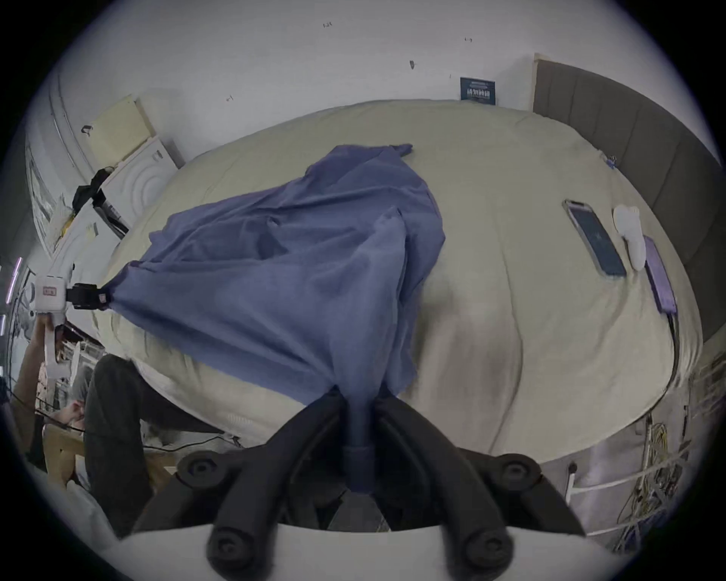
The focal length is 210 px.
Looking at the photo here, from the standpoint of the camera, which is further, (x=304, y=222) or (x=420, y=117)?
(x=420, y=117)

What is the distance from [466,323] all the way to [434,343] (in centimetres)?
3.5

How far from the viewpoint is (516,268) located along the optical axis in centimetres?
18.9

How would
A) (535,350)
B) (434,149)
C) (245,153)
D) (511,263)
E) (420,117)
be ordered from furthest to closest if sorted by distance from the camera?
(245,153), (420,117), (434,149), (511,263), (535,350)

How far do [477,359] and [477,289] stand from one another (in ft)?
0.221

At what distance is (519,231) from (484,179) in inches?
4.37

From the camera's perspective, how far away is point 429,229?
225 mm

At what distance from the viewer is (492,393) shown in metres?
0.141

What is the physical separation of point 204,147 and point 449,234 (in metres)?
1.643

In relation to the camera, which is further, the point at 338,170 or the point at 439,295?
the point at 338,170

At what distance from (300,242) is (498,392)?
0.829 ft

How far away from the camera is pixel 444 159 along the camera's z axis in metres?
0.308

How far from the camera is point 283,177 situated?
0.364 meters

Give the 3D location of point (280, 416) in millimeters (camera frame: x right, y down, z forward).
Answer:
(-74, 112, 162)

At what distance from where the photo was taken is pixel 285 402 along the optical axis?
0.543 ft

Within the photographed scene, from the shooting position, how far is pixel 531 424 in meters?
0.119

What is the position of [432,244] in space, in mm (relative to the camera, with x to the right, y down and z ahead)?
(73, -48, 216)

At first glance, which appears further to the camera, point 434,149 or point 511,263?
point 434,149

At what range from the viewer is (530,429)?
0.117 meters

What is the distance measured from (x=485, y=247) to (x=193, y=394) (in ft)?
1.221

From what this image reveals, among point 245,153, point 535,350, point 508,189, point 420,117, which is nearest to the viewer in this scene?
point 535,350

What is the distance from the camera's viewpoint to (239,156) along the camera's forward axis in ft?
1.860

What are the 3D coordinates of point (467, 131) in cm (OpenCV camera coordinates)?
(24.4, -37.5, 37.4)
